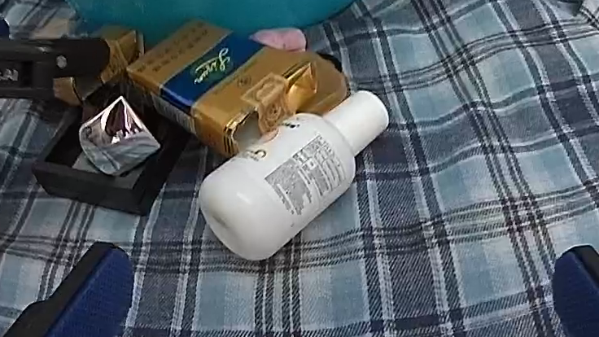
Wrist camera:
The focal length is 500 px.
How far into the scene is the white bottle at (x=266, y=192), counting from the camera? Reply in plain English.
I'd say 17.8 cm.
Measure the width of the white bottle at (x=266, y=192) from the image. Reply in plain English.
Approximately 3.6 cm.
